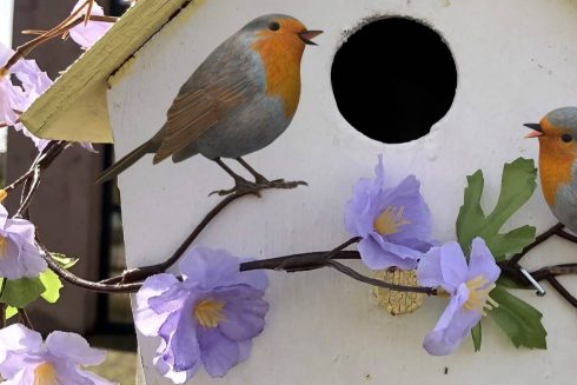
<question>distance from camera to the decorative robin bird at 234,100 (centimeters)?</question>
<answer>52.8</answer>
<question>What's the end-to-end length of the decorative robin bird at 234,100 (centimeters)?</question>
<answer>9.6</answer>
